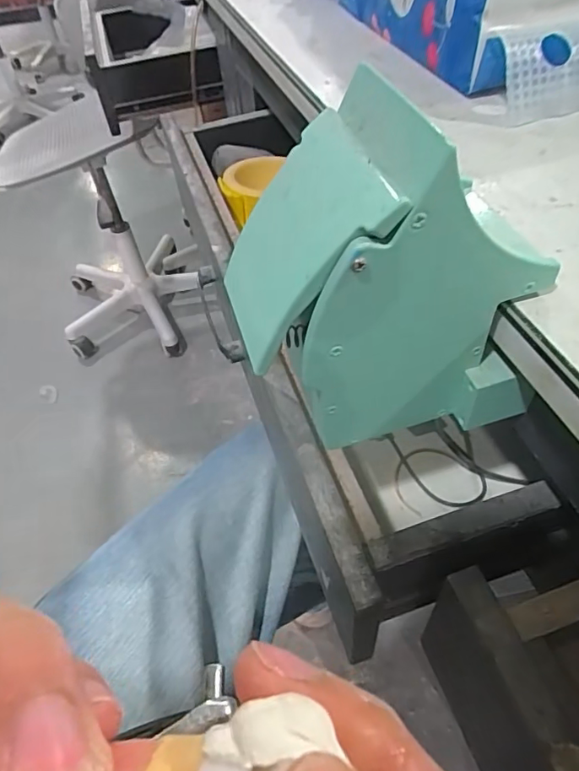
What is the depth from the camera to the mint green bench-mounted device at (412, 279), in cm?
22.9
